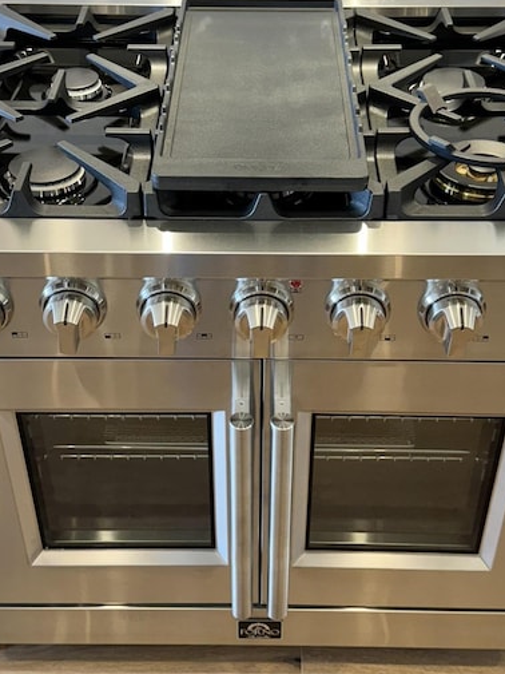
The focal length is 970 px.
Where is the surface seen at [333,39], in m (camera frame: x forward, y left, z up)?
(1.50, -0.13, 0.47)

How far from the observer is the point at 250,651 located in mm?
1811

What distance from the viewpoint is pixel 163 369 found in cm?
131

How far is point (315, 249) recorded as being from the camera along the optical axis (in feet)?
3.79

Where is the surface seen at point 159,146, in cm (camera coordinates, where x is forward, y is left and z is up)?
(123, 12, 24)

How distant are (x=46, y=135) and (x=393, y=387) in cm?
60

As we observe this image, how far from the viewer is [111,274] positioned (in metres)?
1.18

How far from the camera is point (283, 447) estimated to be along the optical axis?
1.34 metres

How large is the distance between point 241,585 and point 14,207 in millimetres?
728

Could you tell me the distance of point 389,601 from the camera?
165cm

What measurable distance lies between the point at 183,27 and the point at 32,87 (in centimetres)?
26

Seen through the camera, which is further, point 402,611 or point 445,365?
point 402,611

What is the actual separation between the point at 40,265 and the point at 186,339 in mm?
219

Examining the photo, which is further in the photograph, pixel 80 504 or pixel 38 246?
pixel 80 504

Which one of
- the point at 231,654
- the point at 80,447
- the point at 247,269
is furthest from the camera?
the point at 231,654

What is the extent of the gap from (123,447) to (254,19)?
2.37 ft

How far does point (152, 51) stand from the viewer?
1.50m

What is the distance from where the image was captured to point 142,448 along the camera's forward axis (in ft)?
4.80

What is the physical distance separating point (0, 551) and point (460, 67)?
3.49 feet

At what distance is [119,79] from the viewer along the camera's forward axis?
1.41 m

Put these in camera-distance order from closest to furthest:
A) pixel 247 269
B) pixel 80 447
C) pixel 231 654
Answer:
1. pixel 247 269
2. pixel 80 447
3. pixel 231 654

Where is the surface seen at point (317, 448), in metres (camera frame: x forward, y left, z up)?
(1.44, -0.10, -0.17)
